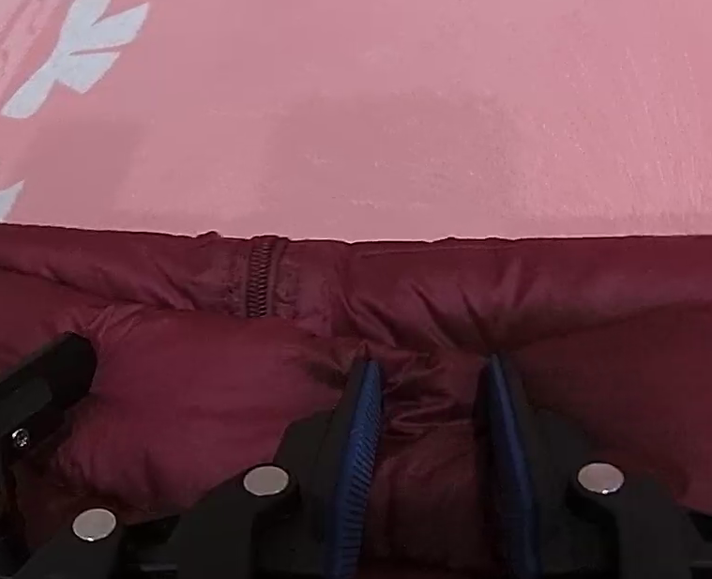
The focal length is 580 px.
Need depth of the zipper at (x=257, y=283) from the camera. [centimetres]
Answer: 13.8 cm.
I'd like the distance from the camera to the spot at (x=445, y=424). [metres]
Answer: It's roughly 0.115 m from the lens.
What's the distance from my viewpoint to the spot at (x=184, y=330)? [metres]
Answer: Somewhere near 0.137 m.
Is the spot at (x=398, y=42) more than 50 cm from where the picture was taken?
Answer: no
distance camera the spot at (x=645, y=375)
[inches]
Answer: Around 3.9 in.
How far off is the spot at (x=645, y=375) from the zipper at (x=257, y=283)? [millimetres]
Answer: My estimate is 89 mm.
